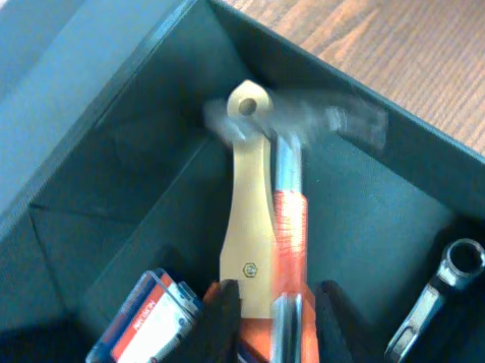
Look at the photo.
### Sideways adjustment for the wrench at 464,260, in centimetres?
Right 8.9 centimetres.

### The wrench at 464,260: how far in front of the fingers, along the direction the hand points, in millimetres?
~53 millimetres.

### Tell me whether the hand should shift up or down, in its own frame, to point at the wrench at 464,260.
Down.

